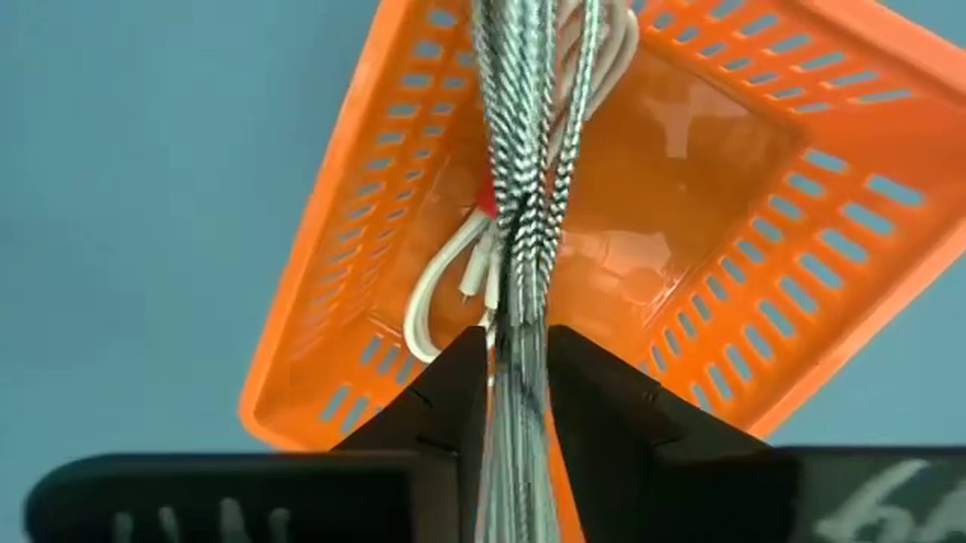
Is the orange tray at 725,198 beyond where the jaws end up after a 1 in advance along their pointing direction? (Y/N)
Y
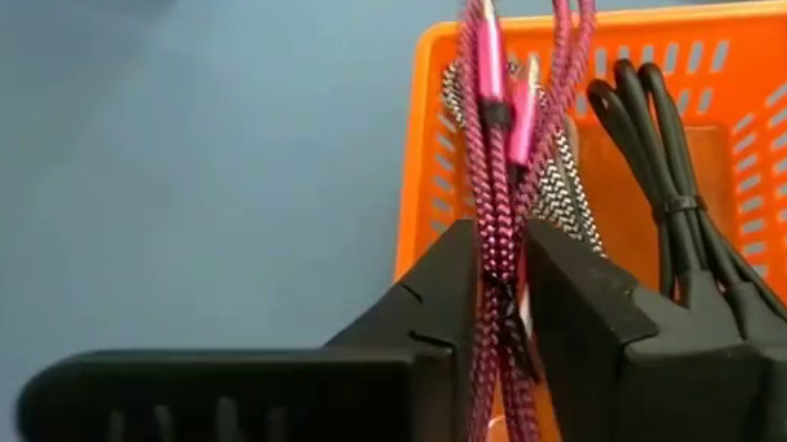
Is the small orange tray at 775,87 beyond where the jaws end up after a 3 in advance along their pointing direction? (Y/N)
N
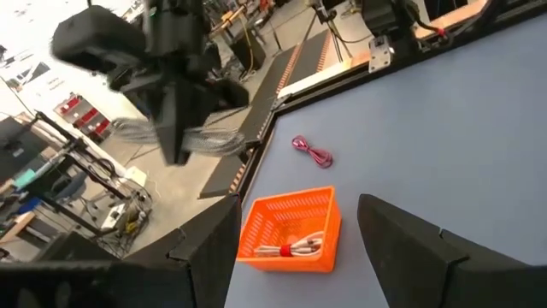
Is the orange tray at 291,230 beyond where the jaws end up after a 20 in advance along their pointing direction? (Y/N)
N
